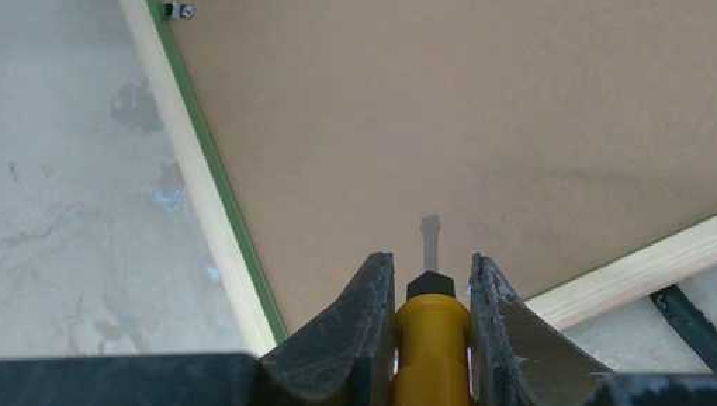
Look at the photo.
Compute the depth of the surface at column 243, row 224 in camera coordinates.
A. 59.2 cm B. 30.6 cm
B. 30.6 cm
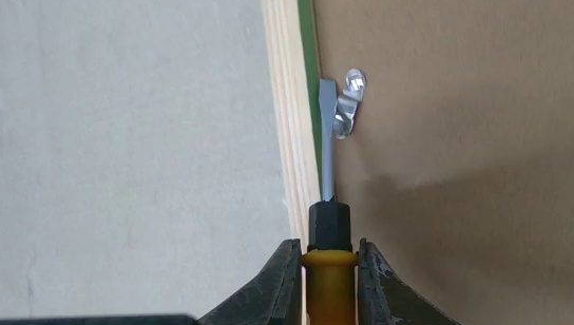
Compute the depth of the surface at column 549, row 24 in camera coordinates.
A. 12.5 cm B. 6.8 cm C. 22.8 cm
A. 12.5 cm
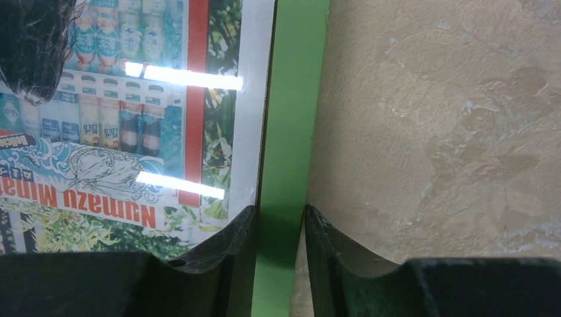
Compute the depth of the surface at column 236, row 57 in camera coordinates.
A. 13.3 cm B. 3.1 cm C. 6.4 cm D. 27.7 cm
A. 13.3 cm
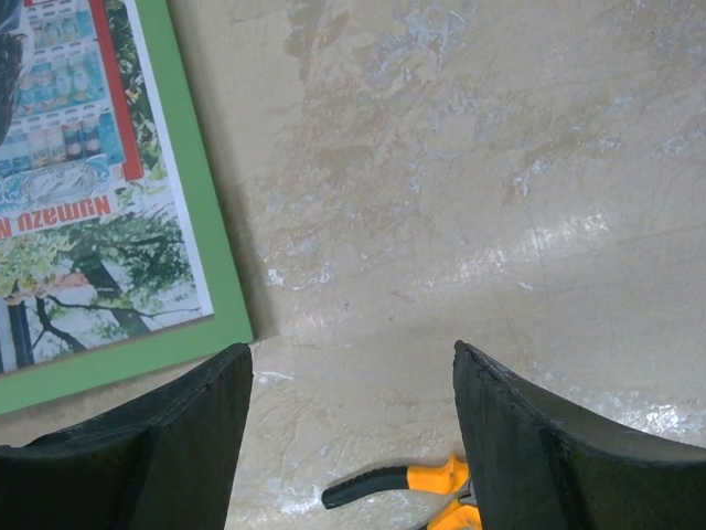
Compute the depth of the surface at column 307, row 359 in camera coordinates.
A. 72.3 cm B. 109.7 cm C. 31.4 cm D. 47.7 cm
C. 31.4 cm
